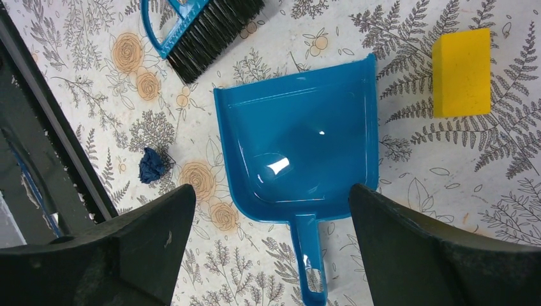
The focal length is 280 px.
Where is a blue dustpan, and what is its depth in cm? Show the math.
Pixel: (297, 119)
Edge pixels: (233, 198), (378, 175)
Size in the image = sqrt((378 - 233)^2 + (198 - 175)^2) = 147 px
True size ≈ 11.2 cm
Distance = focal length * true size / size in the image = 280 * 11.2 / 147 = 21.3 cm
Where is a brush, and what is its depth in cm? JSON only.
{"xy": [213, 19], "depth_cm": 21.7}
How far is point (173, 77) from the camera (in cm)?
25.9
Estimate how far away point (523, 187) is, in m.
0.18
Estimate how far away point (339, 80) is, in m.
0.21
